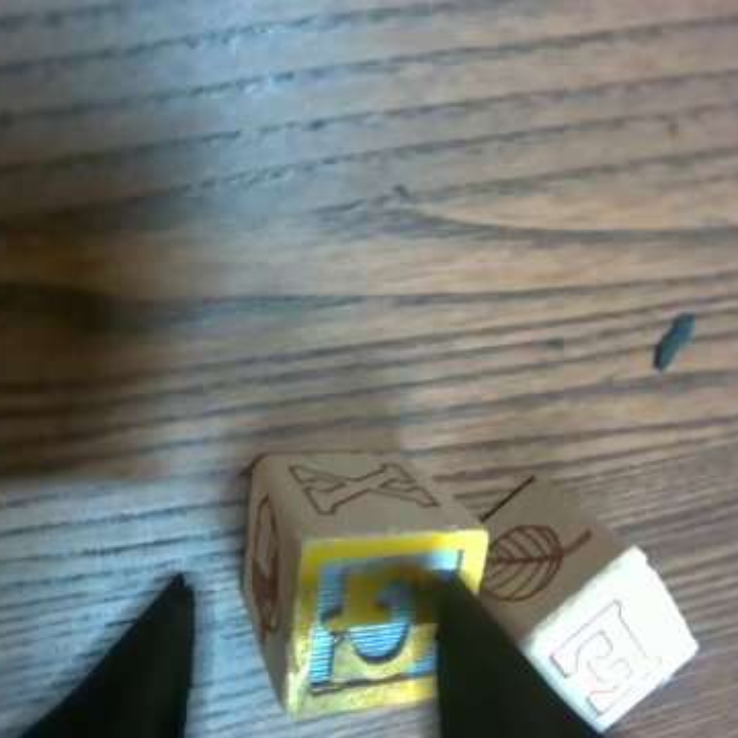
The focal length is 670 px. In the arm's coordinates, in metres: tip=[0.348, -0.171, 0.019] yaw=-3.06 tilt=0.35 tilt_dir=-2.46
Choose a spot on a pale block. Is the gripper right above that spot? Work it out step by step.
Pale block: at (577, 597)
Where the gripper would land: (296, 606)
Error right in the image ≈ 0.049 m
Error up in the image ≈ -0.008 m
Image right, in the arm's axes = (cos(yaw), sin(yaw)) = (cos(-3.06), sin(-3.06)) = (-0.997, -0.082)
Image up, in the arm's axes = (-sin(yaw), cos(yaw)) = (0.082, -0.997)
Move = error right × image right + error up × image up = 0.049 × (-0.997, -0.082) + (-0.008) × (0.082, -0.997) = (-0.050, 0.004) m
New position = tip + move = (0.348, -0.171) + (-0.050, 0.004) = (0.298, -0.167) m
Length of the move = √((-0.050)² + 0.004²) = 0.050 m
Lined up (within 0.02 m)? 0.050 ≥ 0.02, so no
